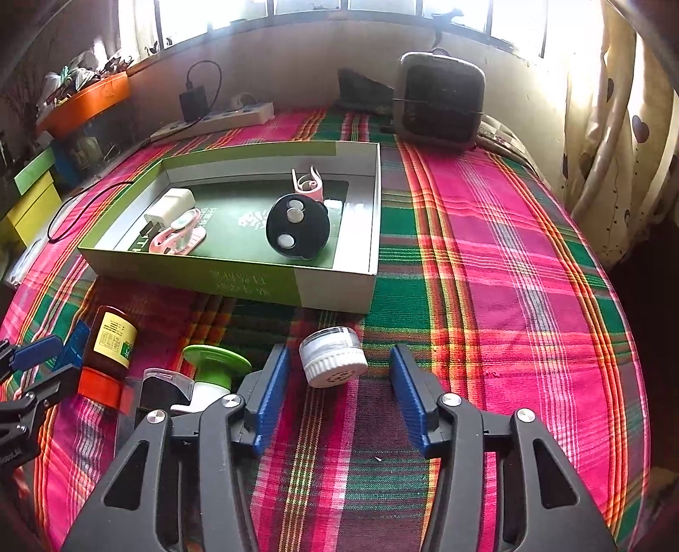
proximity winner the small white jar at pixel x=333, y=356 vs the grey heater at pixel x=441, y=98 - the small white jar
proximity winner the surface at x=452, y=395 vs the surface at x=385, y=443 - the surface at x=452, y=395
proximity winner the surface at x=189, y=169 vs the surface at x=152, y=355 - the surface at x=152, y=355
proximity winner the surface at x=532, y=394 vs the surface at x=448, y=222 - the surface at x=532, y=394
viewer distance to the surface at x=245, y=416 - 2.9 in
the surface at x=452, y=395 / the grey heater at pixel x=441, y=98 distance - 12.9 in
